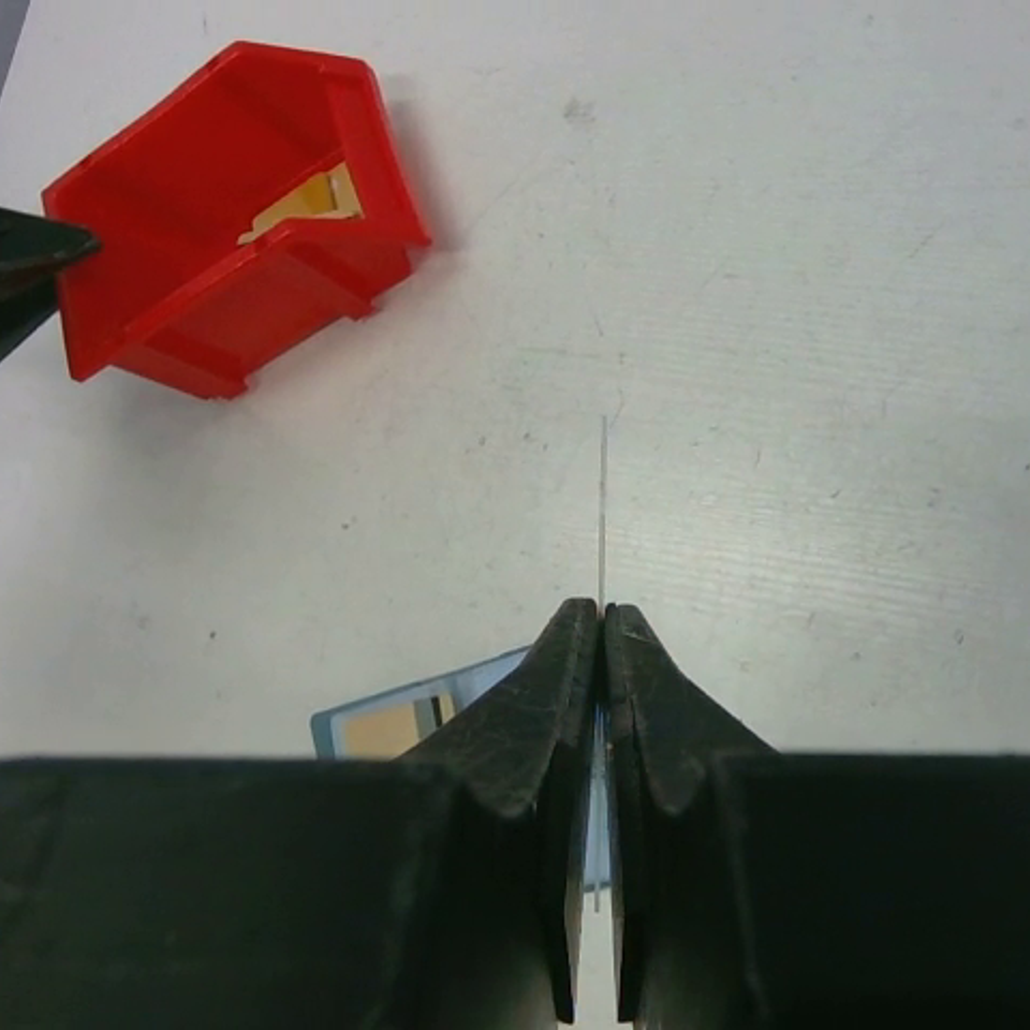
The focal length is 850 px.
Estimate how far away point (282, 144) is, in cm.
45.6
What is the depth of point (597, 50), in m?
0.419
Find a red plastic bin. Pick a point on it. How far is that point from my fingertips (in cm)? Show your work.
Where the fingertips would meet: pixel (599, 618), depth ≈ 14.9 cm
Red plastic bin: pixel (183, 305), depth ≈ 38.8 cm
Forward = object depth - fingertip depth = 38.8 - 14.9 = 23.9 cm
Right of the fingertips ≈ -19.7 cm
Down from the fingertips ≈ -11.4 cm
Straight-line distance = √(forward² + right² + down²) = √(23.9² + (-19.7)² + (-11.4)²) = 33.0 cm
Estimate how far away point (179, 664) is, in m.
0.448
